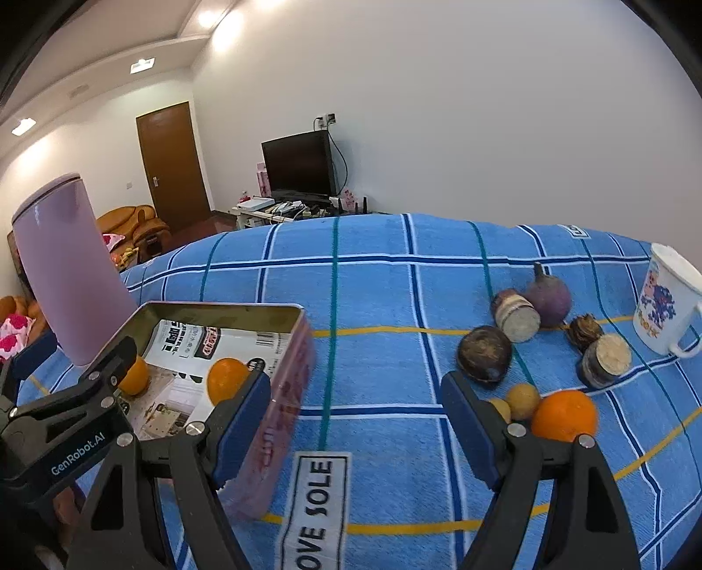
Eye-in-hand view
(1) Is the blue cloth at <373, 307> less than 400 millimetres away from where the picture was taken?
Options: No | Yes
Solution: Yes
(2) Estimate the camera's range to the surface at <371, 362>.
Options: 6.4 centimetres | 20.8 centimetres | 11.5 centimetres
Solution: 20.8 centimetres
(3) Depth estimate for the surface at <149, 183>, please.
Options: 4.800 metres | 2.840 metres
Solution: 2.840 metres
